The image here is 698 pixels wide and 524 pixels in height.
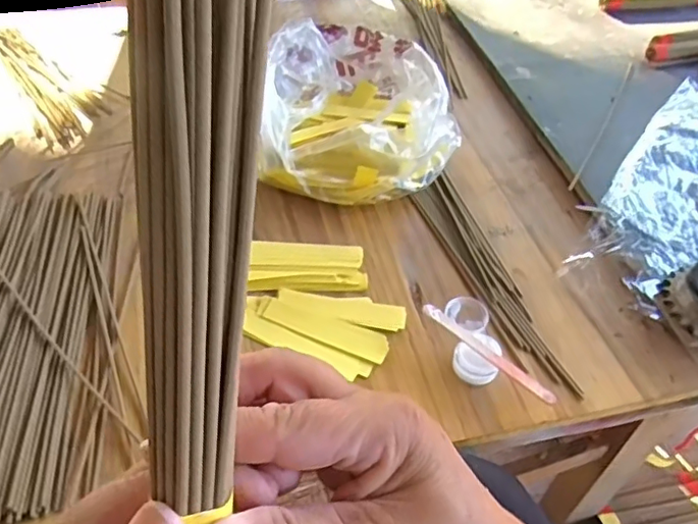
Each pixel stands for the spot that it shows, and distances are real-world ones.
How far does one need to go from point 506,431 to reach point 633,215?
0.25m

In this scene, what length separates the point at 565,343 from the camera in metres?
0.51

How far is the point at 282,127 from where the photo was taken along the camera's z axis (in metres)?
0.60

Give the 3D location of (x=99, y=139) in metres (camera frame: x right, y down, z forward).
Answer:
(-0.287, -0.141, 0.677)

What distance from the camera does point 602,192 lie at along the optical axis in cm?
59.5

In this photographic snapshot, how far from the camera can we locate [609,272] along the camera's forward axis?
1.799 feet

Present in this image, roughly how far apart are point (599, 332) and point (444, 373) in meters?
0.15

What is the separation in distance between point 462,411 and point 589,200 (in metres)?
0.28

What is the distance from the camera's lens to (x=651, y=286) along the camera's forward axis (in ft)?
1.73

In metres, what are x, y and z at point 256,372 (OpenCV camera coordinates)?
(-0.031, 0.037, 0.197)

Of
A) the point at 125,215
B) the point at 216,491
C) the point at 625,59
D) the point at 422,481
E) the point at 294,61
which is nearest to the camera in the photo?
the point at 216,491

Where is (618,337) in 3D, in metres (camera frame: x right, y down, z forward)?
(0.232, 0.066, 0.516)

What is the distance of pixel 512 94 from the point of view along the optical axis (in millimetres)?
748

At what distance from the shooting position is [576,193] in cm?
62.3

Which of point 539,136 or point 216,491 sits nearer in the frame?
point 216,491

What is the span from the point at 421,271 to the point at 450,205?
97 millimetres

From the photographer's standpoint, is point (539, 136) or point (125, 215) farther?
point (539, 136)

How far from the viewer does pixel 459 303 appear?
52.3 centimetres

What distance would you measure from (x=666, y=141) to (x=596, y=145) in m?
0.07

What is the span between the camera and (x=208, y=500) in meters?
0.16

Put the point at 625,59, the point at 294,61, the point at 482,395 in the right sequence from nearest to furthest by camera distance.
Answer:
the point at 482,395, the point at 294,61, the point at 625,59

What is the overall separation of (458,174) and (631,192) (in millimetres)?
173
